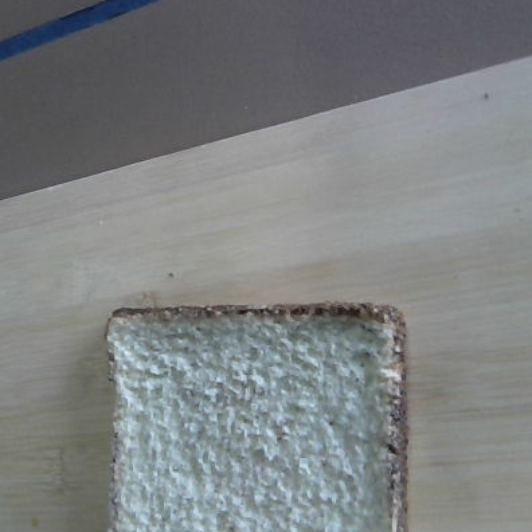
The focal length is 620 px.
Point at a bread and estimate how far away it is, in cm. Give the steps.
Pixel: (259, 444)
Edge pixels: (114, 440), (406, 436)
Size in the image = √((406 - 114)² + (440 - 436)²) = 292 px
Physical size ≈ 10.7 cm
Distance = focal length · physical size / size in the image = 620 · 10.7 / 292 = 22.7 cm
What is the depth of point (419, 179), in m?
0.218
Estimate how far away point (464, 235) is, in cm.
21.0
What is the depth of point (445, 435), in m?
0.205
